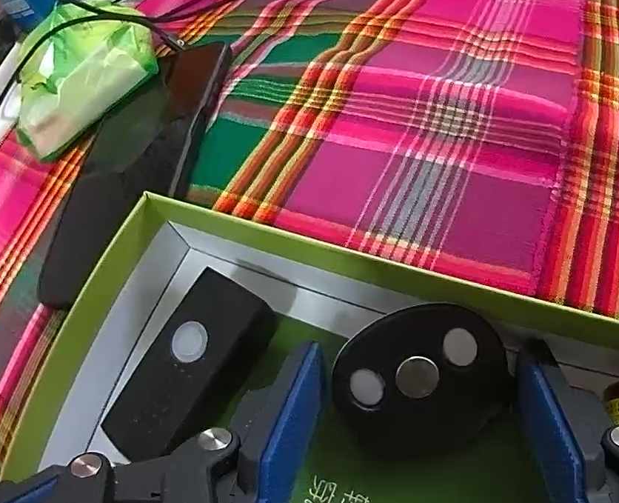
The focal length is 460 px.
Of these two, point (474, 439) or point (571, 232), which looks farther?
point (571, 232)

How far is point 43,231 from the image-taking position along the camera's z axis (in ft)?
0.729

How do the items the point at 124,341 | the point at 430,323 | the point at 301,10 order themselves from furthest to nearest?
1. the point at 301,10
2. the point at 124,341
3. the point at 430,323

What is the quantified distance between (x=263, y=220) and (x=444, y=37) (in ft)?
0.431

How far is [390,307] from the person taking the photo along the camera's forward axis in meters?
0.130

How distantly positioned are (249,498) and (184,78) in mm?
219

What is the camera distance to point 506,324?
10.7 centimetres

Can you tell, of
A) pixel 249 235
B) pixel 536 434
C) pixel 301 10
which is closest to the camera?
pixel 536 434

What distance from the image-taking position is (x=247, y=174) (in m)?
0.190

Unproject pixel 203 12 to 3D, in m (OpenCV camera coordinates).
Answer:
(-0.088, -0.174, 0.303)

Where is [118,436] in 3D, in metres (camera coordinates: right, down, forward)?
(-0.060, 0.054, 0.121)

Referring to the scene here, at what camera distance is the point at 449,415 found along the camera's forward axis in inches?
4.17

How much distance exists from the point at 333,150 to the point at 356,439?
115 mm

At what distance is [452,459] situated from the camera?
0.111 m

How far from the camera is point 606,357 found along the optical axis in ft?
0.318

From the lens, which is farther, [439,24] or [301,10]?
[301,10]

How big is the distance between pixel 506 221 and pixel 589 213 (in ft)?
0.102

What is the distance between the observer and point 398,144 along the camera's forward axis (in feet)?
0.575

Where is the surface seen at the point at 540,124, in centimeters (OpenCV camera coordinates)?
(8.8, -5.0, 15.6)

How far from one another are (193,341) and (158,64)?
0.194 metres

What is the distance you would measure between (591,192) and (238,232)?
12.3 cm

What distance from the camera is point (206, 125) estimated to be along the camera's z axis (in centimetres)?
21.4

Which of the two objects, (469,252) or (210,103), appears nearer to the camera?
(469,252)
